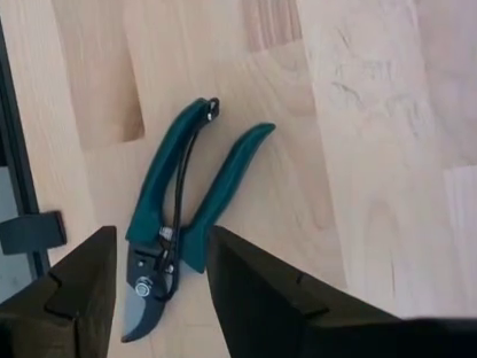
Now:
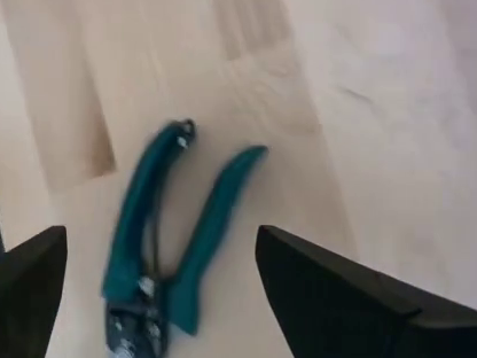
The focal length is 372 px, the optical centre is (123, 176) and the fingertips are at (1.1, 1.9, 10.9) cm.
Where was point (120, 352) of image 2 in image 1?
[139, 286]
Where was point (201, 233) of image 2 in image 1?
[216, 190]
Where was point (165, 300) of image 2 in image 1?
[181, 243]
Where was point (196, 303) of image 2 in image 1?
[206, 246]
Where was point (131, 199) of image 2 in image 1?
[157, 163]
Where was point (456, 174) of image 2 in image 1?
[415, 157]
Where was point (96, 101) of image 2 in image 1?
[132, 76]
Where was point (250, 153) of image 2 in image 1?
[260, 128]
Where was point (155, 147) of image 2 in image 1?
[183, 120]
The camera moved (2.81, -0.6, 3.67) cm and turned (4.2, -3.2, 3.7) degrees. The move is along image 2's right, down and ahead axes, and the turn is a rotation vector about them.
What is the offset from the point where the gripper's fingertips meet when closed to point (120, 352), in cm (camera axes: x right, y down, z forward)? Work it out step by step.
Match in image 1: (139, 286)
Lens distortion: small
Without the rotation = (139, 286) rotated by (-4.2, 3.2, -3.7) degrees = (169, 315)
Shift in x = 169 - 120 = 49 px
Pixels from centre = 169 - 123 = 46 px
Depth = (focal length * move right - pixels from centre * move ahead) / shift = (372 * 2.81 - 46 * 3.67) / 49 = (1045.32 - 168.82) / 49 = 876.5 / 49 = 17.9 cm
Right of the camera = (x - centre x) * depth / focal length = (120 - 123) * 17.9 / 372 = -0.1 cm
Down from the camera = (y - centre y) * depth / focal length = (352 - 176) * 17.9 / 372 = 8.5 cm
Offset = (right, down, depth) - fingertips = (-0.1, 8.5, 17.9) - (1.1, 1.9, 10.9) = (-1.2, 6.6, 7.0) cm
Between the fingers? no
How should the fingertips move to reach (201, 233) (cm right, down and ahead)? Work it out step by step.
Match in image 1: (216, 190)
Lens distortion: small
Without the rotation = (216, 190) rotated by (-4.2, 3.2, -3.7) degrees = (241, 211)
Shift in x = 241 - 201 = 40 px
Pixels from centre = 241 - 123 = 118 px
Depth = (focal length * move right - pixels from centre * move ahead) / shift = (372 * 2.81 - 118 * 3.67) / 40 = (1045.32 - 433.06) / 40 = 612.26 / 40 = 15.3 cm
Right of the camera = (x - centre x) * depth / focal length = (201 - 123) * 15.3 / 372 = 3.2 cm
Down from the camera = (y - centre y) * depth / focal length = (233 - 176) * 15.3 / 372 = 2.3 cm
Offset = (right, down, depth) - fingertips = (3.2, 2.3, 15.3) - (1.1, 1.9, 10.9) = (2.1, 0.4, 4.4) cm
Between the fingers? no
